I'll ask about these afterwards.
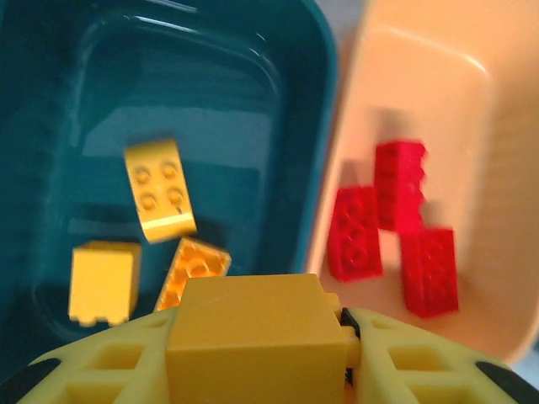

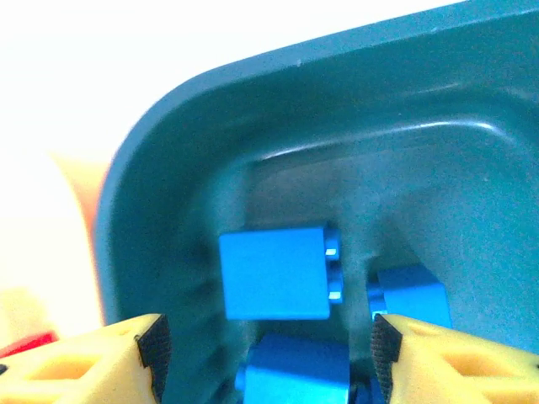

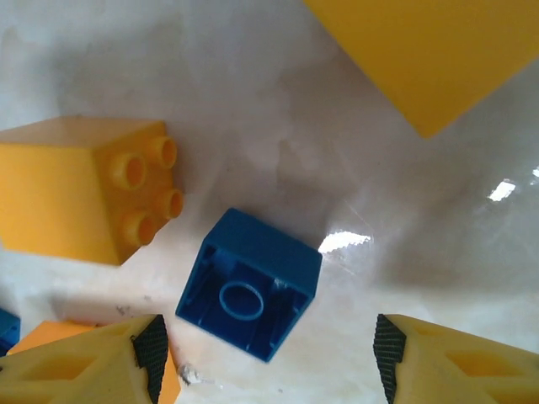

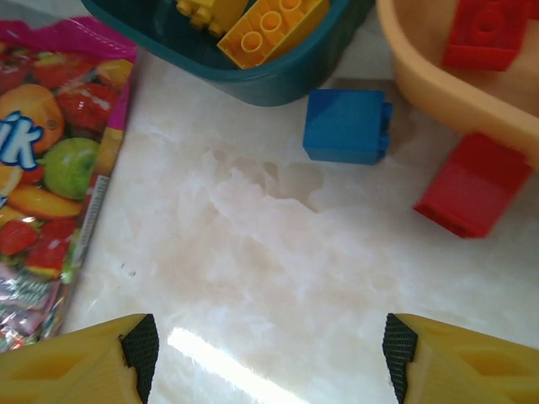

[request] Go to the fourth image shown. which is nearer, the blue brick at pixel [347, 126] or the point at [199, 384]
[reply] The blue brick at pixel [347, 126]
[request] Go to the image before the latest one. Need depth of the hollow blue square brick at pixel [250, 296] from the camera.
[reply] 9.9cm
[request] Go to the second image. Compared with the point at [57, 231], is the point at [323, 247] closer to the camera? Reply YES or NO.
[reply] YES
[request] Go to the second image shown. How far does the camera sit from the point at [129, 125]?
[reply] 16.7cm
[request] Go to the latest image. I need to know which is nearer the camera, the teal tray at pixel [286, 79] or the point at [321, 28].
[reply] The point at [321, 28]
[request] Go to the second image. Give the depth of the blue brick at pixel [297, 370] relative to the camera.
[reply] 12.2cm
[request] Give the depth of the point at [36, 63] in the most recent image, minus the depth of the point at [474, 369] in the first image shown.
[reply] 15.5cm
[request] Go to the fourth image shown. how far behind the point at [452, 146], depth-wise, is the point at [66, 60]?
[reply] 3.1cm
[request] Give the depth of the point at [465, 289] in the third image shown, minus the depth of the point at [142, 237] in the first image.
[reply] -12.1cm
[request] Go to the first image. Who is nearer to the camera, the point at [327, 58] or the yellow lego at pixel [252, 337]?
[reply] The yellow lego at pixel [252, 337]
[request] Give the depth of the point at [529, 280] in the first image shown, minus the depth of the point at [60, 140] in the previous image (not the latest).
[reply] 13.9cm
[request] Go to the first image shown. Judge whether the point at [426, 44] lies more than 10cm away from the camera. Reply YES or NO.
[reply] YES
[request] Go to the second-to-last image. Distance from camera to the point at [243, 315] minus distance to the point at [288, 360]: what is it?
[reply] -3.4cm
